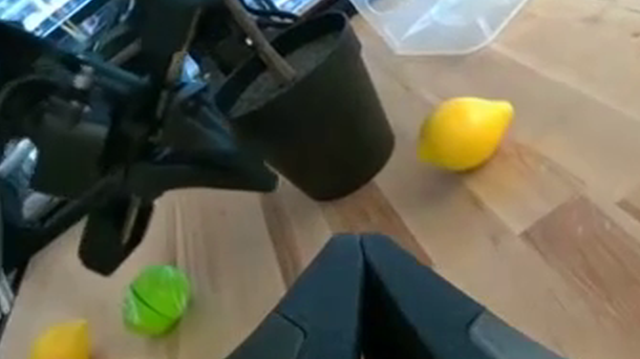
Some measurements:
How far should the jaws open to grab the yellow lemon at pixel column 467, row 125? Tell me briefly.
Answer:
5.2 cm or so.
